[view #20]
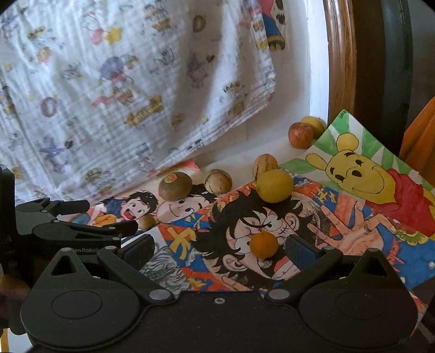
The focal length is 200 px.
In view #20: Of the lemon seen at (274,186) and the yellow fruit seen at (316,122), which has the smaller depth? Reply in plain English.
The lemon is in front.
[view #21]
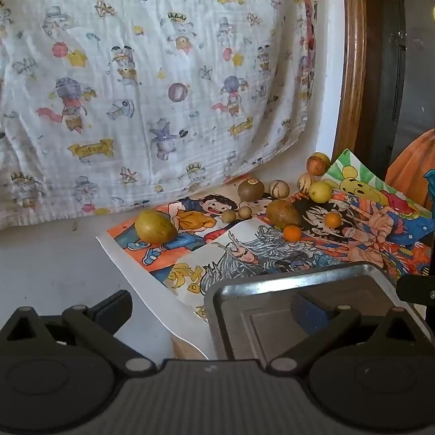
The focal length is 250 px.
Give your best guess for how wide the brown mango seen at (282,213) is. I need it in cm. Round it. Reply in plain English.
It measures about 5 centimetres.
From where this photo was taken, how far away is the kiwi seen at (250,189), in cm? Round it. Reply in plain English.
It's 54 centimetres away.
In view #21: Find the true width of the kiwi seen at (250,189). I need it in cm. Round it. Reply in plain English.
6 centimetres or so.
